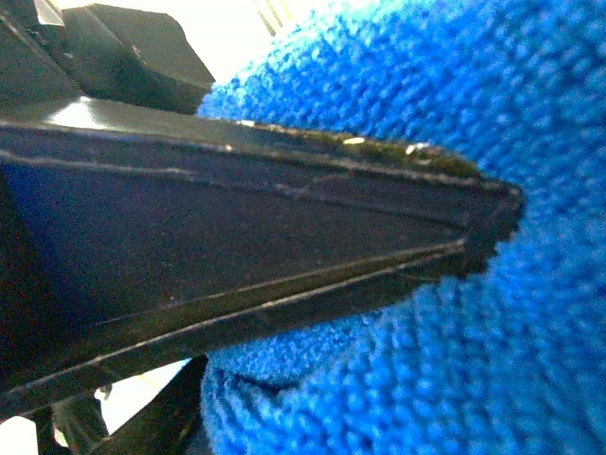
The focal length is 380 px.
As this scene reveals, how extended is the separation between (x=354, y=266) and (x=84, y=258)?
47 millimetres

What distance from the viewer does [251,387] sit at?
6.4cm

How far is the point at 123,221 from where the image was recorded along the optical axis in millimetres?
63

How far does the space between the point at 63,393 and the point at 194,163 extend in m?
0.05

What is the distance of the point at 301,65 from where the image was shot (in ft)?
0.21

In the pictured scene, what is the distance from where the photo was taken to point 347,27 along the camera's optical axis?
61 mm

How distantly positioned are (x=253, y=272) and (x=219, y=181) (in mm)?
16

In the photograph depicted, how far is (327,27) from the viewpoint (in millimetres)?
63

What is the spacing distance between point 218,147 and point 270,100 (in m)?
0.02

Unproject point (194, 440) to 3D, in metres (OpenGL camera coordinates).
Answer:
(-0.018, -0.035, -0.063)

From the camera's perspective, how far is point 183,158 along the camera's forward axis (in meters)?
0.06

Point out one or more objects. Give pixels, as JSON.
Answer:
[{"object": "towel", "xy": [454, 313]}]

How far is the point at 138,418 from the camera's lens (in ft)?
0.21

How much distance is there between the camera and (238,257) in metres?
0.06

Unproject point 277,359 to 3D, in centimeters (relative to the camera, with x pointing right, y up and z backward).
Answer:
(-0.4, -2.2, -6.5)
